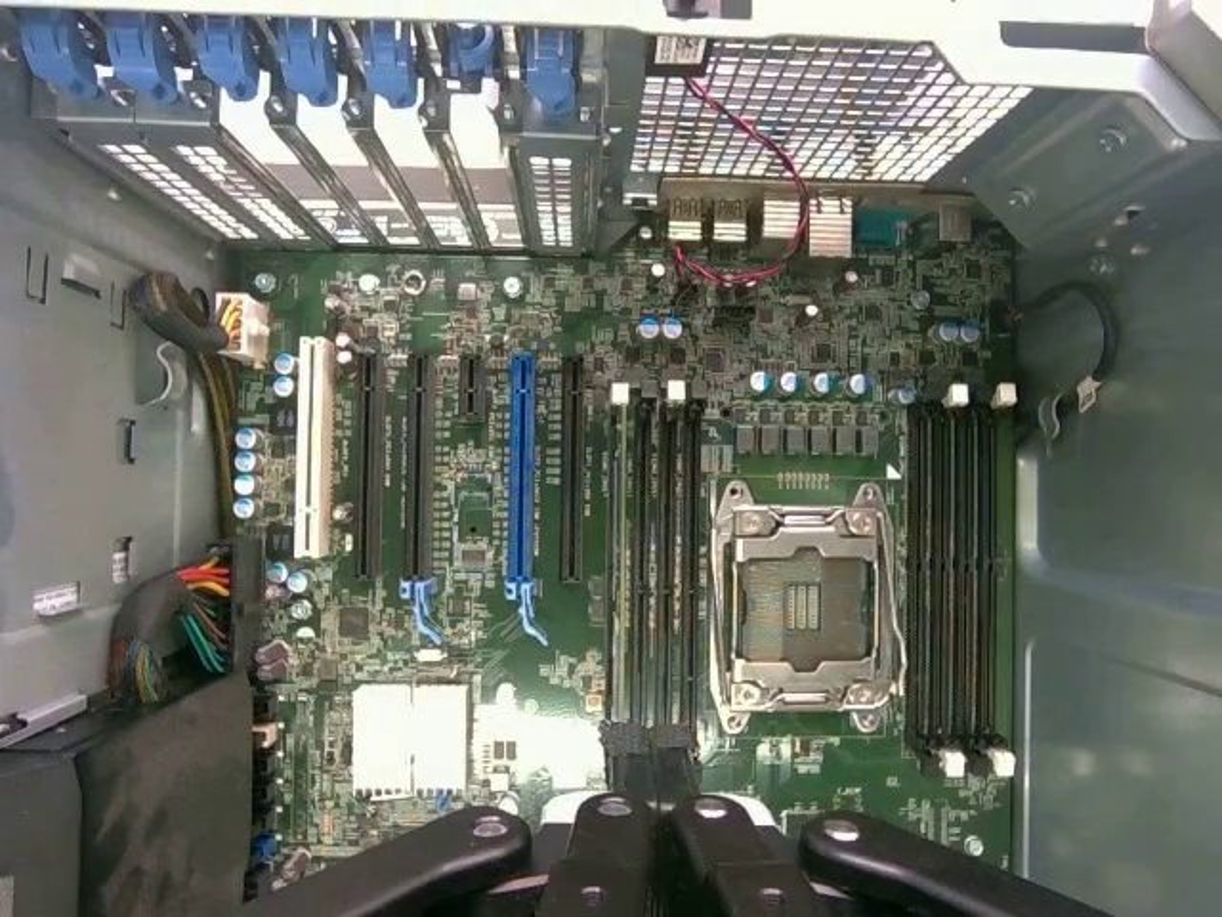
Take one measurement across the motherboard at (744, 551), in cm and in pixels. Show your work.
Real size ≈ 30.5 cm
Edges: (269, 562), (1011, 546)
Size in the image = √((1011 - 269)² + (562 - 546)²) = 742 px
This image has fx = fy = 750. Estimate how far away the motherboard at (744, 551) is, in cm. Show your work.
Depth = focal length × real size / size in the image = 750 × 30.5 / 742 = 30.8 cm
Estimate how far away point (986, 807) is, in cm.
31.4
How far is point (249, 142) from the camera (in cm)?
21.2
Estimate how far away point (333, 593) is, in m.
0.304
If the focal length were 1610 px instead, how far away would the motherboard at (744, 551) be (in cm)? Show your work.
Depth = focal length × real size / size in the image = 1610 × 30.5 / 742 = 66.2 cm
